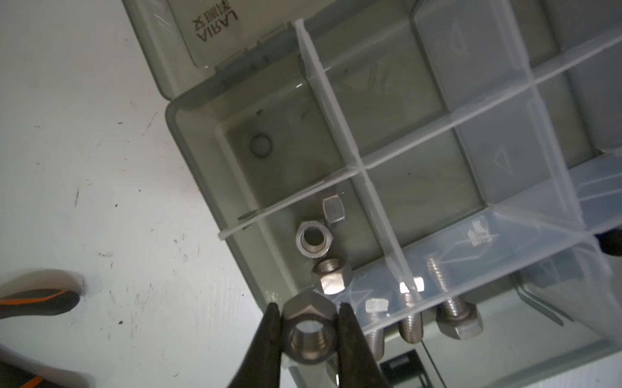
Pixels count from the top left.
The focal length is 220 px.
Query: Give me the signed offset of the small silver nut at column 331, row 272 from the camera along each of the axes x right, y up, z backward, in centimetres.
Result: (1.3, -4.6, -13.3)
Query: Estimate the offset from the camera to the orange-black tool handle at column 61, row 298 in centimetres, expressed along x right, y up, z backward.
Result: (-18.2, -7.2, -15.9)
